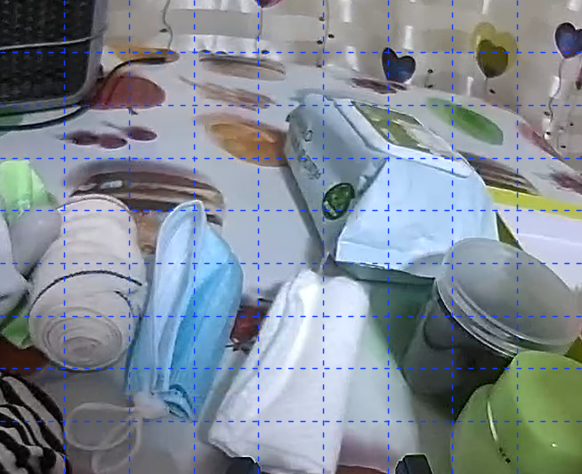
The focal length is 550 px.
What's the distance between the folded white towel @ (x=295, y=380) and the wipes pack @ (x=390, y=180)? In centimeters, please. Roughly 11.8cm in a straight line.
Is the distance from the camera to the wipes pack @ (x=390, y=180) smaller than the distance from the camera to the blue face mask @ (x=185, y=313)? no
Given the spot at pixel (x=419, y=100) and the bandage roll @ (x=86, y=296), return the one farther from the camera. The spot at pixel (x=419, y=100) is further away.
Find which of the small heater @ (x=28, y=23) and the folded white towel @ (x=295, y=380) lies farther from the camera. The small heater is deeper.
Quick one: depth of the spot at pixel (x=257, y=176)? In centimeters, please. 37.0cm.
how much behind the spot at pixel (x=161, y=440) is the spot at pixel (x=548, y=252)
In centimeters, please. Just about 18.7cm.
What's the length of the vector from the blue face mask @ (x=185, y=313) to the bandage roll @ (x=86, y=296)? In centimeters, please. Around 4.0cm, point to point.
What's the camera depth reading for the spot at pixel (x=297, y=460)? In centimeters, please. Estimated at 18.3cm.
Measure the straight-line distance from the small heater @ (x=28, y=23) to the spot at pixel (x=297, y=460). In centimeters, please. 33.5cm or so.
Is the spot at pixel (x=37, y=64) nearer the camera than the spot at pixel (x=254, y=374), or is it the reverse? It looks like the spot at pixel (x=254, y=374) is nearer.
